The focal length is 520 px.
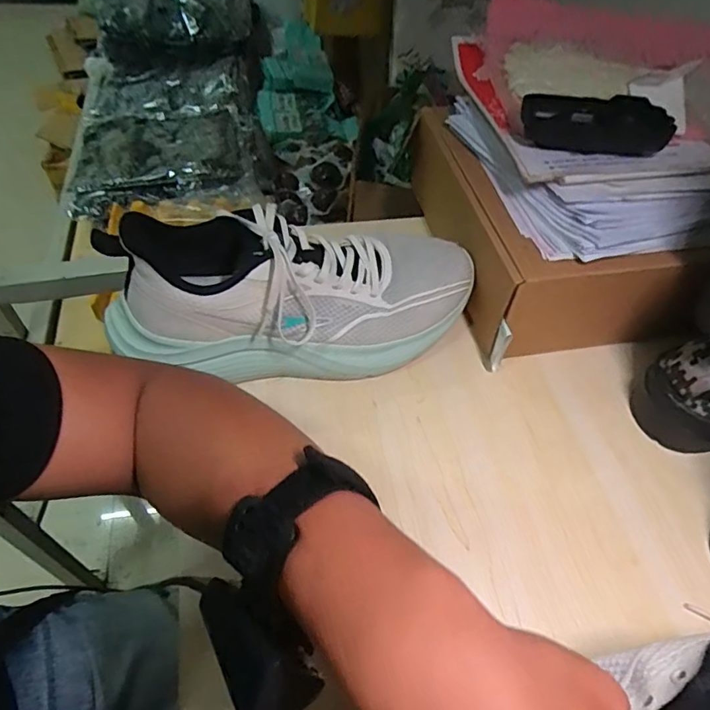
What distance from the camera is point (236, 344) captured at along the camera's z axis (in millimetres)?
378

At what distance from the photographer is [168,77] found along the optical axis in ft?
4.414

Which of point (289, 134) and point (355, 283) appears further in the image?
point (289, 134)

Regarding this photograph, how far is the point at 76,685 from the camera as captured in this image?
42.8cm

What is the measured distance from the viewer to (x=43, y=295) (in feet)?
1.987

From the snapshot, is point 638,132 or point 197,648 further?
point 638,132

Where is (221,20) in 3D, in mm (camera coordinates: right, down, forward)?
(-352, -879, 1426)

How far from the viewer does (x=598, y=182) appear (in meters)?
0.406

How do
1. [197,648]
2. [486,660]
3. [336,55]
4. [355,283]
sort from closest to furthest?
[486,660] → [197,648] → [355,283] → [336,55]

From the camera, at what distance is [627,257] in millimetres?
386

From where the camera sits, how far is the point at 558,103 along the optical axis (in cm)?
43.6

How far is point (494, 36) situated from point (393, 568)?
0.526m

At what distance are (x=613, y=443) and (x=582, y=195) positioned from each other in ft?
0.616

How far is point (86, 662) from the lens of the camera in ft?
1.454

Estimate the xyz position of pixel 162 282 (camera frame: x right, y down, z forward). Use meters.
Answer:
(-0.125, -0.046, 0.341)

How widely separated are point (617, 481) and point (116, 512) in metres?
1.007

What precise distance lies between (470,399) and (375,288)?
11.4 centimetres

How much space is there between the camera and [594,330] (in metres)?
0.436

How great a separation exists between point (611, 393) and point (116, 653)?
48.8 centimetres

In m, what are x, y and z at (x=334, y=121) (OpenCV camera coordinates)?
(-0.053, -0.588, 1.354)

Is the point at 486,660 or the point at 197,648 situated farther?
the point at 197,648

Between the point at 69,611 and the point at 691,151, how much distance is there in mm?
694

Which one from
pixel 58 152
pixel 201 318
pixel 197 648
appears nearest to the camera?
pixel 197 648
